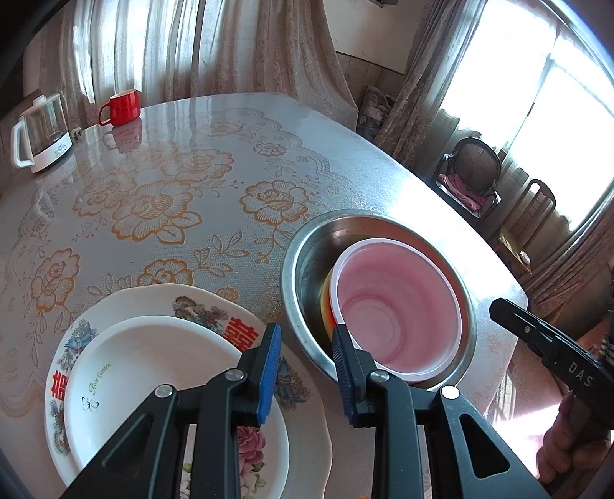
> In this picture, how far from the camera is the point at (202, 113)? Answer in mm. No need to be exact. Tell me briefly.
Estimated at 453 millimetres.
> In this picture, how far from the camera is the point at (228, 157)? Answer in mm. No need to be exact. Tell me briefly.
Estimated at 333 millimetres.
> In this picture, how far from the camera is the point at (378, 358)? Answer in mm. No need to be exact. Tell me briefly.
Estimated at 177 millimetres.
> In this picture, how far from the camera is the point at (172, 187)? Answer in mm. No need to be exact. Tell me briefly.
Estimated at 268 millimetres.
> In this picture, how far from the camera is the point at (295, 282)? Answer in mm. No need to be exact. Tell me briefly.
Estimated at 157 millimetres.
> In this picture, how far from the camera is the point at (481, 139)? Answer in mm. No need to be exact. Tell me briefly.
Estimated at 1433 millimetres.
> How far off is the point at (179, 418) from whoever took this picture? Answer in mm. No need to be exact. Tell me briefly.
60 millimetres from the camera.
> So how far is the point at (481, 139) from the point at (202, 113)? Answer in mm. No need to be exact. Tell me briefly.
roughly 2222 millimetres
